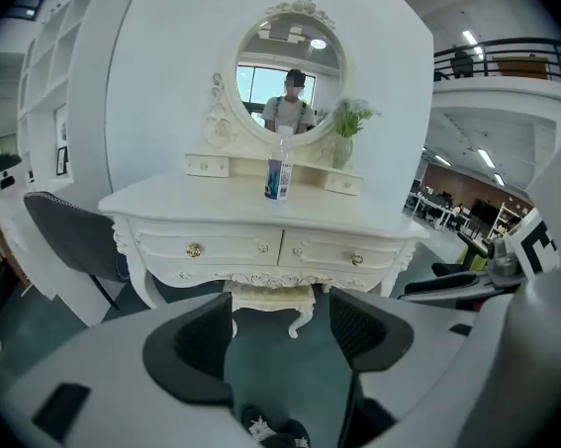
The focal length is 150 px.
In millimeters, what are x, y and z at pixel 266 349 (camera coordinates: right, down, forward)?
(-71, 668, 658)

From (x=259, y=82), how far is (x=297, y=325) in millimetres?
1105

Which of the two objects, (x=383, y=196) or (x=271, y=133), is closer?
(x=271, y=133)

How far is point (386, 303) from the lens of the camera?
6.0cm

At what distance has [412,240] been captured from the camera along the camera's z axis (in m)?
0.395

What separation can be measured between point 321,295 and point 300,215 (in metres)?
0.923

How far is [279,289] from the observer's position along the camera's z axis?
0.536 meters

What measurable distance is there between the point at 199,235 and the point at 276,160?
23.6cm

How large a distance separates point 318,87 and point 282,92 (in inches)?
6.21

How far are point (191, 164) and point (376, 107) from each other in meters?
0.863

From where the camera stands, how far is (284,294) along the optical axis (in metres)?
0.530

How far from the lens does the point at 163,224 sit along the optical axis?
26.9 cm

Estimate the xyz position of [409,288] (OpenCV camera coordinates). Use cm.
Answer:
(17.6, 8.9, 15.9)

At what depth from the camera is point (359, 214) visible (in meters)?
0.409

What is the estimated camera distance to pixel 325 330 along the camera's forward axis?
79.9 cm

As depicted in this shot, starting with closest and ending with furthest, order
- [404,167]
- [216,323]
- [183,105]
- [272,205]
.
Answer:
[216,323]
[272,205]
[183,105]
[404,167]

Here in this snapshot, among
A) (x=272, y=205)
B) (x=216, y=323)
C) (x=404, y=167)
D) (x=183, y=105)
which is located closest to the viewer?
(x=216, y=323)

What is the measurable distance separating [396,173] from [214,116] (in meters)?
0.978

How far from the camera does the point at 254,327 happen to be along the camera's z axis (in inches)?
29.54

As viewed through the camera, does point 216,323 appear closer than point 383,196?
Yes

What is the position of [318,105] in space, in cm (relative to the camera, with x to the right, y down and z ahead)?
(16.2, -50.7, 52.8)

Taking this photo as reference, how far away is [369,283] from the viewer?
43.9 centimetres

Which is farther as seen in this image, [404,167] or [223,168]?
[404,167]
